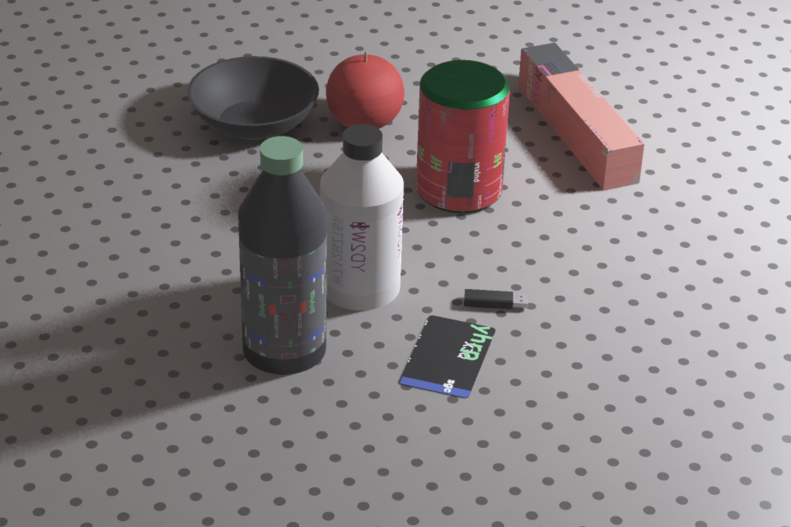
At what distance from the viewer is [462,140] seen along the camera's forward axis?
1.50m

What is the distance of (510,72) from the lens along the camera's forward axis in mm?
1735

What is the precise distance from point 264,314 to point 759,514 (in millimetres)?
381

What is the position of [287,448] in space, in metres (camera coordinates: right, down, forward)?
(-0.077, 0.132, 1.317)

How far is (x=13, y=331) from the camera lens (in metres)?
1.41

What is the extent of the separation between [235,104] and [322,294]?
1.197ft

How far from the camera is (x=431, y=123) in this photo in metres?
1.51

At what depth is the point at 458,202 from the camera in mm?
1541

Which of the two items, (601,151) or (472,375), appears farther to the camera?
(601,151)

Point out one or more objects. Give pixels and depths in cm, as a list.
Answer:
- box (581, 116): 160.0 cm

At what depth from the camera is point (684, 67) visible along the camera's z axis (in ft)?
5.75

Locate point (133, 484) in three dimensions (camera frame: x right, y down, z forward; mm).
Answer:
(-182, 154, 1284)

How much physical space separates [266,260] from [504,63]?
508 mm

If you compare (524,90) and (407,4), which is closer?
(524,90)

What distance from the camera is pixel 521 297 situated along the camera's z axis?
4.761ft

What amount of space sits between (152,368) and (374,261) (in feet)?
0.61

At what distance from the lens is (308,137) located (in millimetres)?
1639
